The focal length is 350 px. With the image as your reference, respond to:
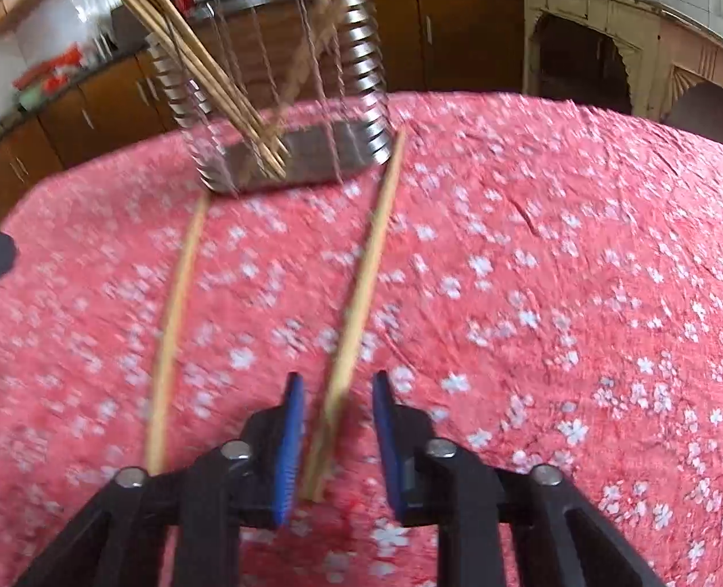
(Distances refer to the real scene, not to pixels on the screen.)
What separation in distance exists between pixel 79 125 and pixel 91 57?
0.58 metres

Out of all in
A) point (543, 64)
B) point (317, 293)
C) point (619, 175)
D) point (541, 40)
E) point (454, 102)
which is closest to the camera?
point (317, 293)

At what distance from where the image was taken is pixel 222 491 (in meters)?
0.06

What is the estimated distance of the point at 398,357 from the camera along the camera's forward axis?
0.14m

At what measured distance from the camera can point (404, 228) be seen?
18.9cm

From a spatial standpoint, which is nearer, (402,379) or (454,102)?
(402,379)

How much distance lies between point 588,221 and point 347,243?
0.15m

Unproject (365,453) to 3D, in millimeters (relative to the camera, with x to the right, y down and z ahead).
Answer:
(2, 57, 116)

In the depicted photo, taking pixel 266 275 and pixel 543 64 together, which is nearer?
pixel 266 275

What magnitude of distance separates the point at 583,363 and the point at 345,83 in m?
0.19

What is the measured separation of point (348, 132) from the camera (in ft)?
0.69

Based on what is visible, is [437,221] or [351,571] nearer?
[351,571]

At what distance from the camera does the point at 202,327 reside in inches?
6.30

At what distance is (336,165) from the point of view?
21.5 centimetres

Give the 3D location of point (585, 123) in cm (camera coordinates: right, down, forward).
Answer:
(22.8, -16.9, 27.3)

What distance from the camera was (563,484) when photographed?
6.3cm

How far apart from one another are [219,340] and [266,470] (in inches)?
3.74

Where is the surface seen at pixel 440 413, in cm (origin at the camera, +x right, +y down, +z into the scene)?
(3.0, 4.4, 12.3)

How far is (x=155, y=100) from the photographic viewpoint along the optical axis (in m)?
1.14

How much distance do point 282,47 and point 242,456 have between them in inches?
7.75

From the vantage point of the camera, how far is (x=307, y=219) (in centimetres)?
20.4

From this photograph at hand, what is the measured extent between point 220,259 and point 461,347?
13.8 cm

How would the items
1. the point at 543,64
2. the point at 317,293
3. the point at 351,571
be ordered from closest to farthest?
the point at 351,571
the point at 317,293
the point at 543,64
